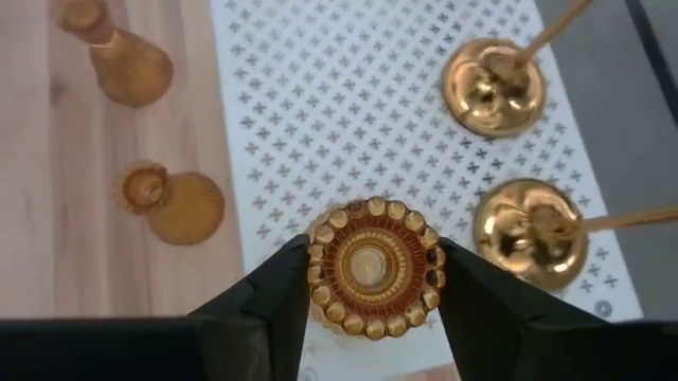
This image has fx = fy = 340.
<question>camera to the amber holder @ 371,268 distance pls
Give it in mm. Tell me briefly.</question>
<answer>I'd estimate 95 mm.</answer>
